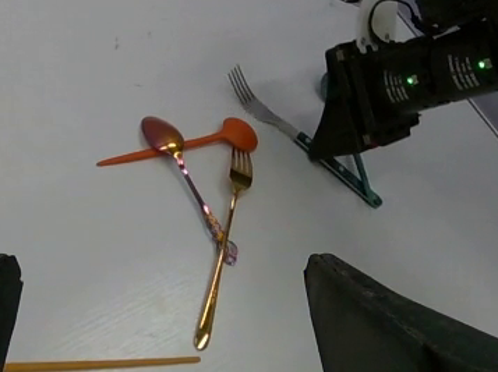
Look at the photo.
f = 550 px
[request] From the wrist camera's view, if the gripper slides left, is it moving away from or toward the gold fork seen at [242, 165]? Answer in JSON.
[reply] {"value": "away from"}
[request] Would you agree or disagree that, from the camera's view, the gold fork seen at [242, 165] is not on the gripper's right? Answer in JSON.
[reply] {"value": "disagree"}
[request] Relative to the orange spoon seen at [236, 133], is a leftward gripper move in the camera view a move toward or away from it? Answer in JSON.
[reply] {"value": "away from"}
